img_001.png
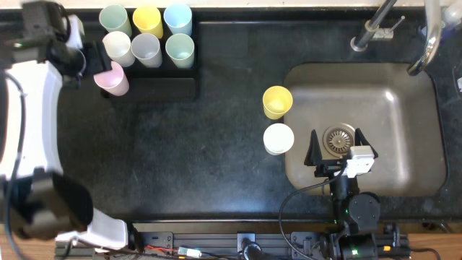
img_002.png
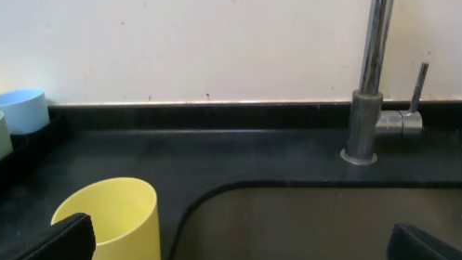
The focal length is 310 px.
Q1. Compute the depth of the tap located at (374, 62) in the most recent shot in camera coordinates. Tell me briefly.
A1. Looks like 350 mm.

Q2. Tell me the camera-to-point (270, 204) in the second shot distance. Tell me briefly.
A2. Roughly 369 mm from the viewpoint.

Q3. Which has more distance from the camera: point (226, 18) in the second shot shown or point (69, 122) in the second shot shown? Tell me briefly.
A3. Point (69, 122) in the second shot shown is further away.

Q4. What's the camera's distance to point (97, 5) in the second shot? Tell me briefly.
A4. Approximately 453 mm.

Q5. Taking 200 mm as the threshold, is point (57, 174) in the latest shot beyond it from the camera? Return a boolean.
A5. True

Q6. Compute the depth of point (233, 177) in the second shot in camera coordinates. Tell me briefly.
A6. Estimated at 393 mm.

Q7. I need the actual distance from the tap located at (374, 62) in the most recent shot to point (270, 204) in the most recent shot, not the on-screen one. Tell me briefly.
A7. They're about 208 mm apart.

